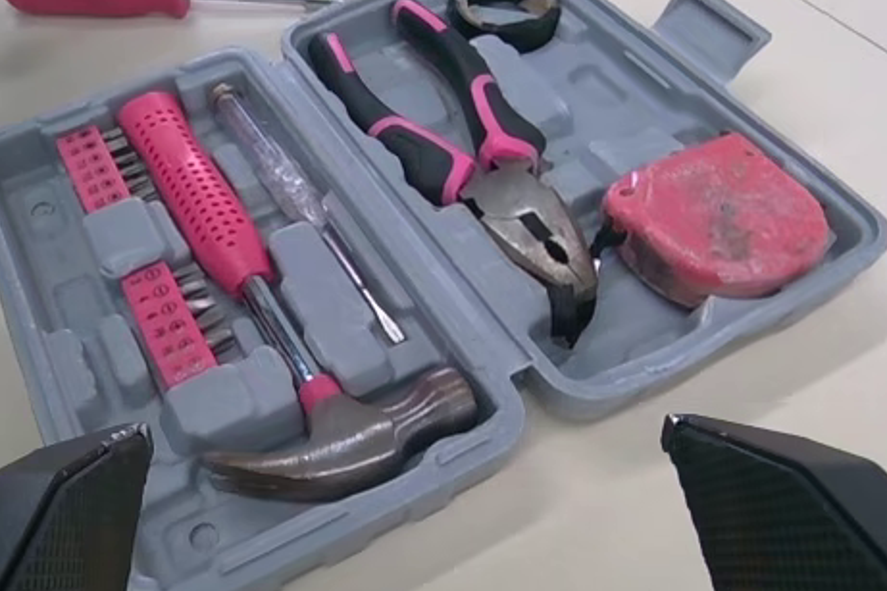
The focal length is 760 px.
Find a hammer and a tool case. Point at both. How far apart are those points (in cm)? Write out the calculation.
Hammer: at (362, 443), depth ≈ 20.3 cm
Tool case: at (620, 93), depth ≈ 28.0 cm
Offset across the image ≈ 15.7 cm
Depth offset = 28.0 − 20.3 = 7.7 cm
Straight-line distance = √(offset across the image² + depth offset²) = √(15.7² + 7.7²) = 17.5 cm
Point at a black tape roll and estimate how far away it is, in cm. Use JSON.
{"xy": [495, 0], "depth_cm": 32.2}
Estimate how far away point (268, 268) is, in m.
0.242
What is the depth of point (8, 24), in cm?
35.6
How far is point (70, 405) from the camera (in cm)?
21.8
